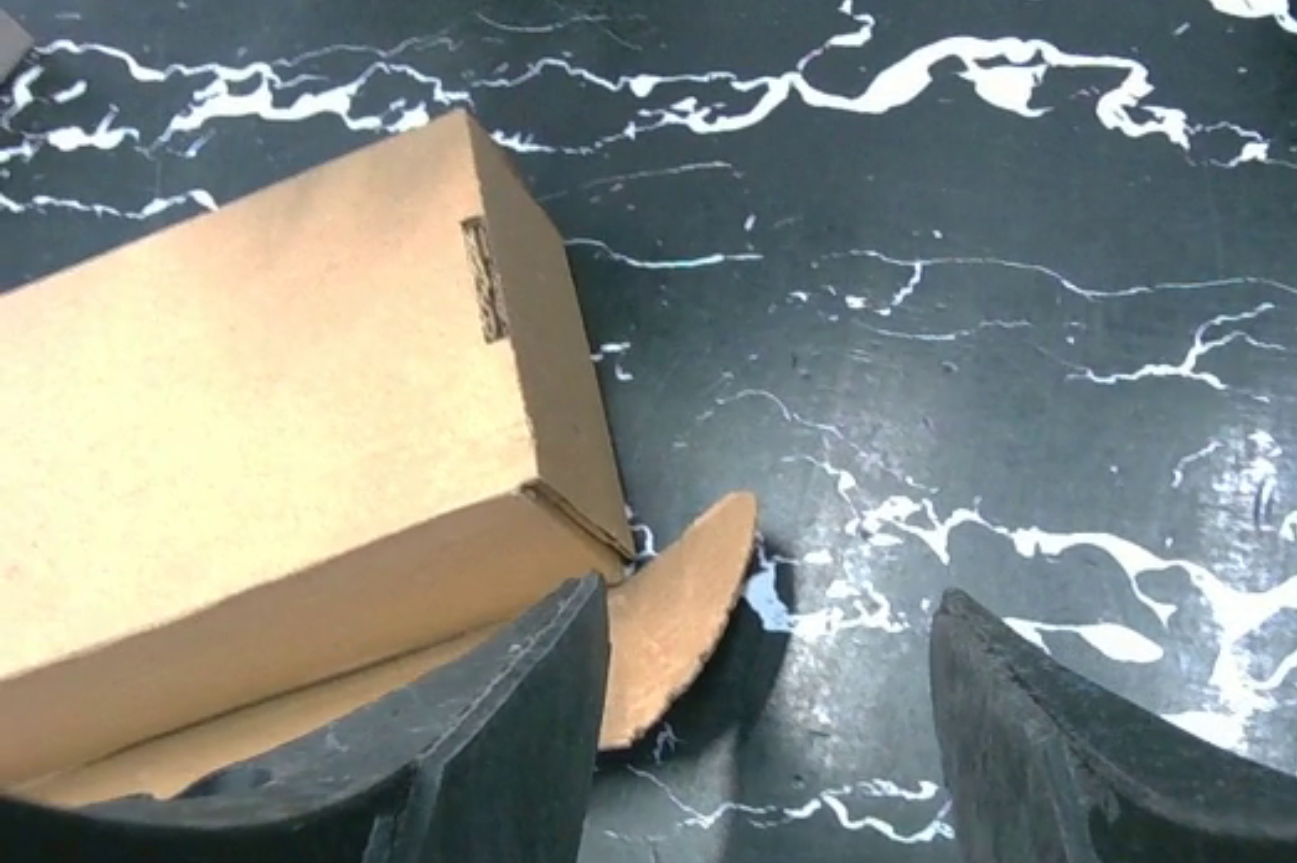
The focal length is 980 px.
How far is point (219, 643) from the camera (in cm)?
18.7
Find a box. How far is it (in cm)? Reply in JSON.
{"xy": [306, 435], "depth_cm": 18.3}
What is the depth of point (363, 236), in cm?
19.7
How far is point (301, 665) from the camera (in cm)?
20.7
